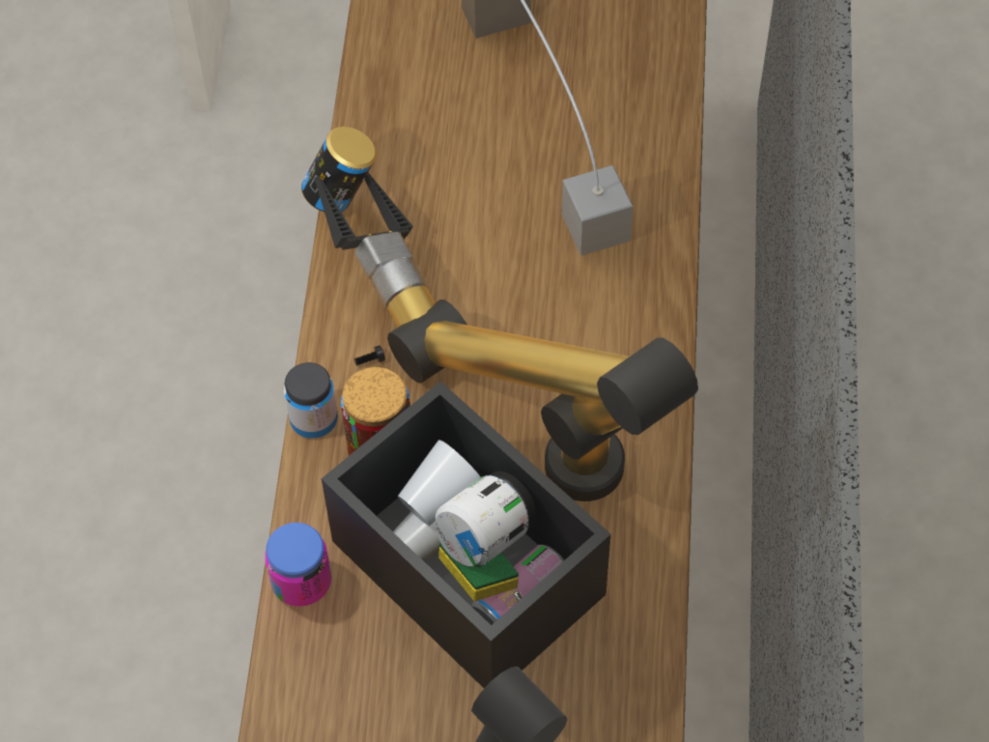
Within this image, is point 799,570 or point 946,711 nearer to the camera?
point 799,570

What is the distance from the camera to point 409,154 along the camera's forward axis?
2.961m

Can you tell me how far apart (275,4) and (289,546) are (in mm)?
1929

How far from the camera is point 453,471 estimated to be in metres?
2.524

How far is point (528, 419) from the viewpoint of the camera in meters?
2.724

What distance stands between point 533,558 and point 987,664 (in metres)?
1.183

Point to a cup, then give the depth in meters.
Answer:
(437, 482), 2.523 meters

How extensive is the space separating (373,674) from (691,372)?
570 mm

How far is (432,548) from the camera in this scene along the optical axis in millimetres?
2573

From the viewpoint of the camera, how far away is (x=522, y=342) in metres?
2.528

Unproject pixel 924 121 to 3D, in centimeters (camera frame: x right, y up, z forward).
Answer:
(84.6, 49.1, 400.1)

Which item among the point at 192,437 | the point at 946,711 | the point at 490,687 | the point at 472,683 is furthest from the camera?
the point at 192,437

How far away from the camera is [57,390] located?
3701mm

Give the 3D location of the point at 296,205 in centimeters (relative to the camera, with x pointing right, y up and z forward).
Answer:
(-38.2, 31.9, 391.3)

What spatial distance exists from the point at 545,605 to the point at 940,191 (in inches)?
70.46

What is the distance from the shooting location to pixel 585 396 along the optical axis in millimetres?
2421

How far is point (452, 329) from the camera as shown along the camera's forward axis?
8.711ft

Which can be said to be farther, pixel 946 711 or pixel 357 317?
pixel 946 711
